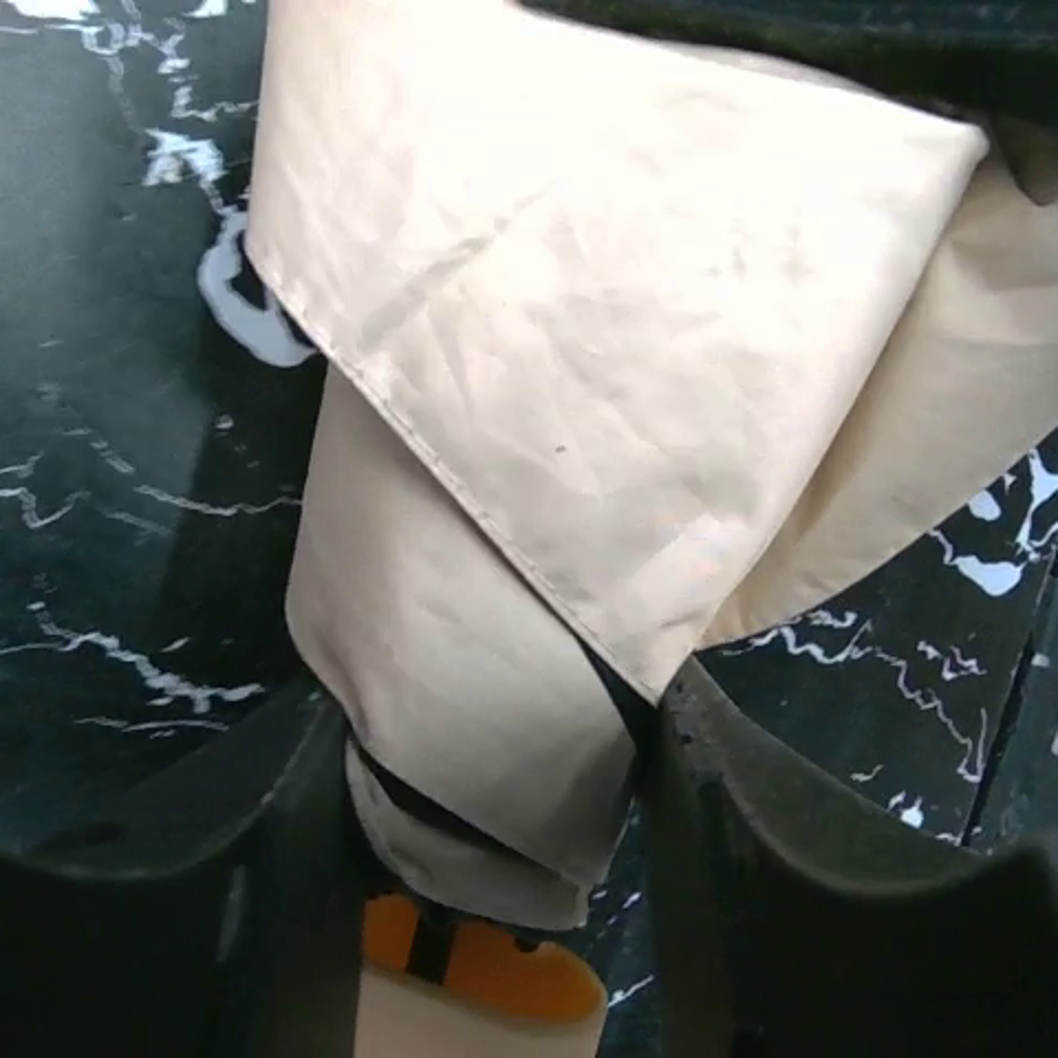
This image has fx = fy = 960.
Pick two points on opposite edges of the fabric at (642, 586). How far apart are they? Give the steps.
Actual size ≈ 10.7 cm
Edge pixels: (567, 927), (759, 58)
Size in pixels = √((759 − 567)² + (927 − 58)²) = 890 px
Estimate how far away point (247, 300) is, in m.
0.14
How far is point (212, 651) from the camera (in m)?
0.14
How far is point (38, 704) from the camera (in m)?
0.13
